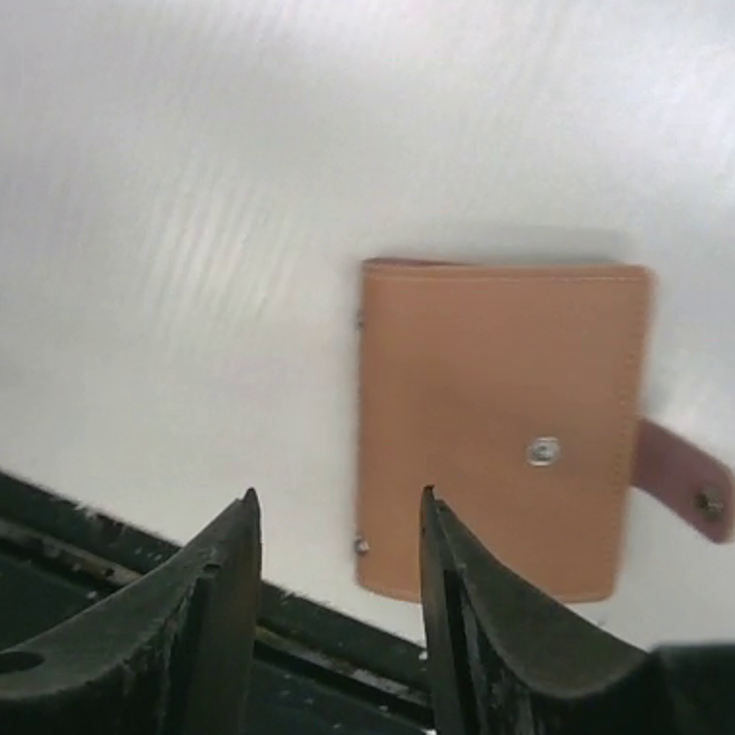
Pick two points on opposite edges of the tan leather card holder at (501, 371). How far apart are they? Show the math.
Real span ~ 8.7 cm
Edges: (360, 428), (668, 432)
Span in the image = sqrt((668 - 360)**2 + (432 - 428)**2) = 308 px
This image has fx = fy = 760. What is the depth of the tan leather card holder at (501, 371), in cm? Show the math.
Distance from the camera = focal length * real span / span in the image = 760 * 8.7 / 308 = 21.5 cm
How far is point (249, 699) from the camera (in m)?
0.289
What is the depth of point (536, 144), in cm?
20.4
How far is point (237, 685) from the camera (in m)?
0.124
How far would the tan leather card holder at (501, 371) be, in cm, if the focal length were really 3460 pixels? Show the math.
Distance from the camera = focal length * real span / span in the image = 3460 * 8.7 / 308 = 97.7 cm
